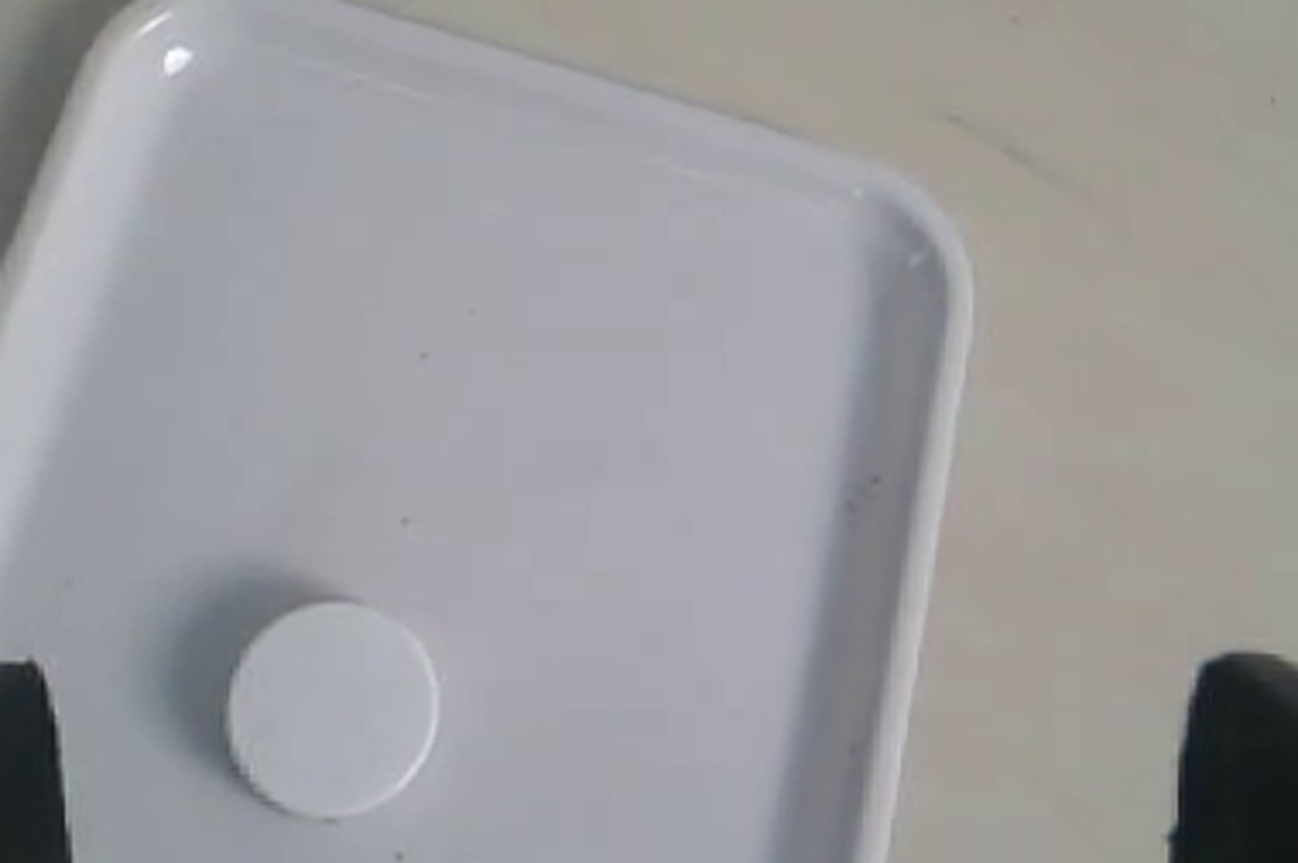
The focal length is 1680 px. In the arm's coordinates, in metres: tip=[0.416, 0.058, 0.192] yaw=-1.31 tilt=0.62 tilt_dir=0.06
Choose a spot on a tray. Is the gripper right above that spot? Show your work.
Tray: pixel (549, 364)
Spot straight below the gripper: (438, 755)
Gap right in the image ≈ 0.021 m
Gap up in the image ≈ 0.078 m
Image right, in the arm's axes = (cos(yaw), sin(yaw)) = (cos(-1.31), sin(-1.31)) = (0.258, -0.966)
Image up, in the arm's axes = (-sin(yaw), cos(yaw)) = (0.966, 0.258)
Move = gap right × image right + gap up × image up = 0.021 × (0.258, -0.966) + 0.078 × (0.966, 0.258) = (0.081, 0.000) m
Target = tip + move = (0.416, 0.058) + (0.081, 0.000) = (0.497, 0.058) m
Distance to move = √(0.081² + 0.000²) = 0.081 m
Lined up (within 0.02 m)? 0.081 ≥ 0.02, so no
